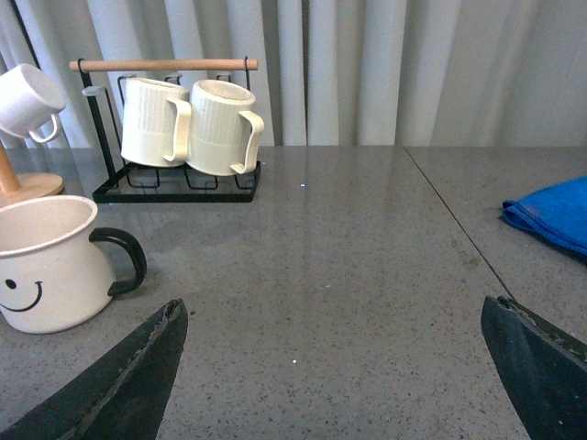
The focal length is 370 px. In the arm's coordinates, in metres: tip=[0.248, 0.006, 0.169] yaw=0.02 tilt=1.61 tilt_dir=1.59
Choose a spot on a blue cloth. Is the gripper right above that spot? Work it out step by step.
Blue cloth: pixel (551, 213)
Where the gripper would land: below the image
Gap right in the image ≈ 0.288 m
Gap up in the image ≈ 0.305 m
Image right, in the arm's axes = (cos(yaw), sin(yaw)) = (cos(0.02), sin(0.02)) = (1.000, 0.020)
Image up, in the arm's axes = (-sin(yaw), cos(yaw)) = (-0.020, 1.000)
Move = gap right * image right + gap up * image up = 0.288 * (1.000, 0.020) + 0.305 * (-0.020, 1.000) = (0.282, 0.311) m
Goal = tip + move = (0.248, 0.006) + (0.282, 0.311) = (0.530, 0.317) m
Length of the move = sqrt(0.282^2 + 0.311^2) = 0.420 m
Lined up (within 0.02 m)? 0.420 >= 0.02, so no
